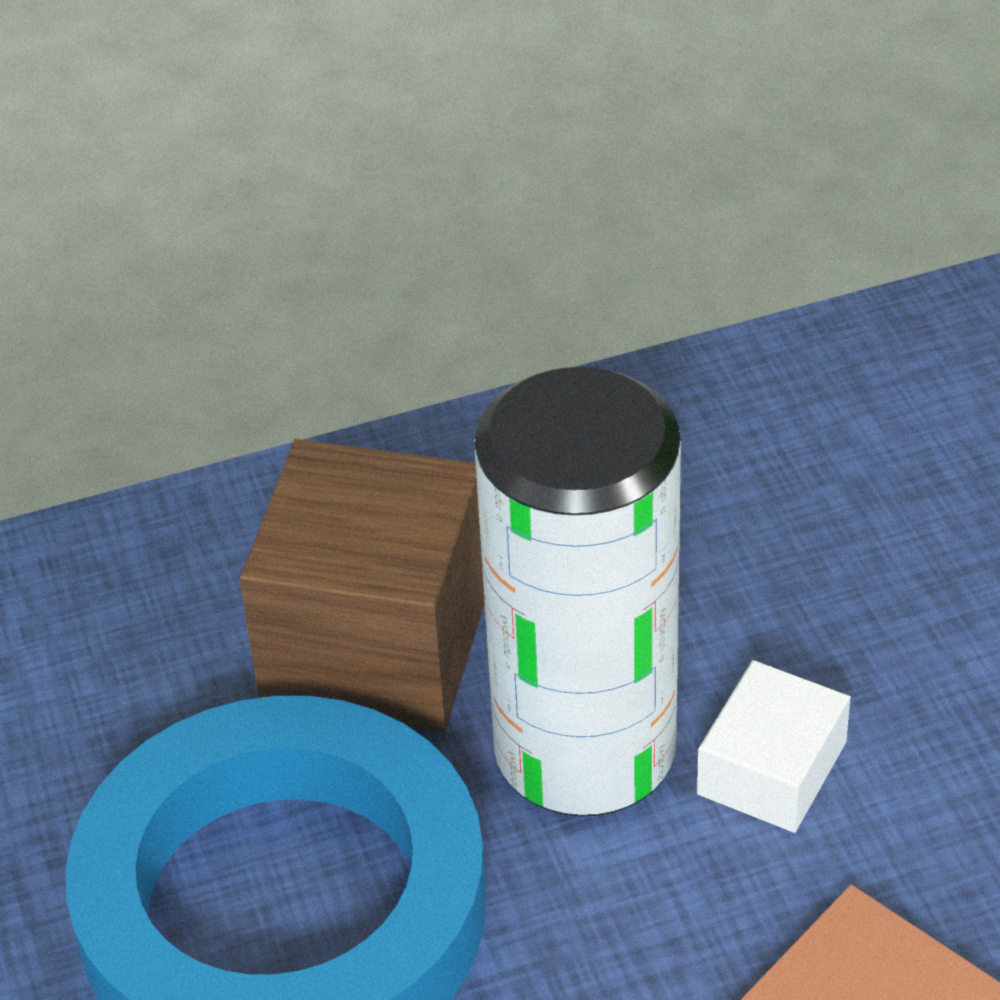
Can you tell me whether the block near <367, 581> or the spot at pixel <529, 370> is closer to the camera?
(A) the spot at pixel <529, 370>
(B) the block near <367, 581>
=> B
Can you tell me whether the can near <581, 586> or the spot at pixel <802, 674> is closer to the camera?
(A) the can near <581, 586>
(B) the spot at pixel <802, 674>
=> A
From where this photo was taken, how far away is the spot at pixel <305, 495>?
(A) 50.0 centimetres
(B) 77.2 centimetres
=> B
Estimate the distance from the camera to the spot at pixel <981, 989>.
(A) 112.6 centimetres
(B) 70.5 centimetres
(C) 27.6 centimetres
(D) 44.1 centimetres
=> B
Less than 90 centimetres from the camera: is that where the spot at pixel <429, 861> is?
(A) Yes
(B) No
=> A
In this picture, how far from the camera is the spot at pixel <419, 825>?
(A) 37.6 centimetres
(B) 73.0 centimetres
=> B
